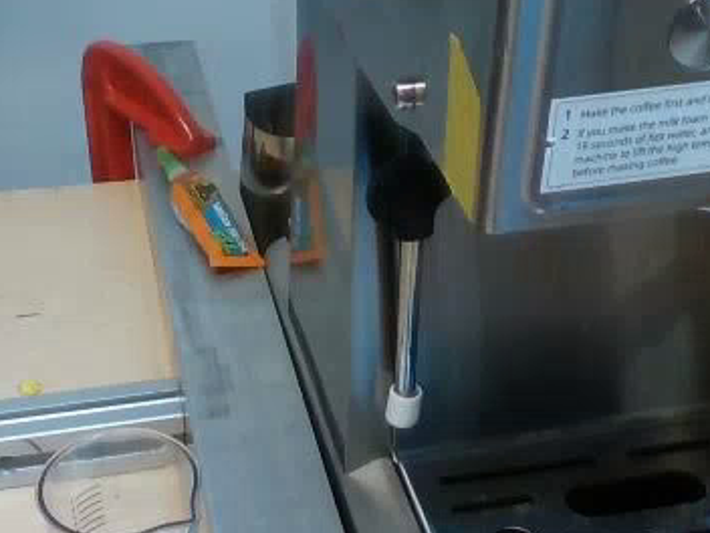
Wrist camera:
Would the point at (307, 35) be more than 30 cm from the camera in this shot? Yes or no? yes
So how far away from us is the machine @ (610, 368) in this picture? 48.8 cm
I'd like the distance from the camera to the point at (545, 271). 45.6 cm
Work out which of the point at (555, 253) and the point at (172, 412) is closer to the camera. the point at (555, 253)
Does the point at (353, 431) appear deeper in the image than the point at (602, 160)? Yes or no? yes
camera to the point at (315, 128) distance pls 50.0 cm
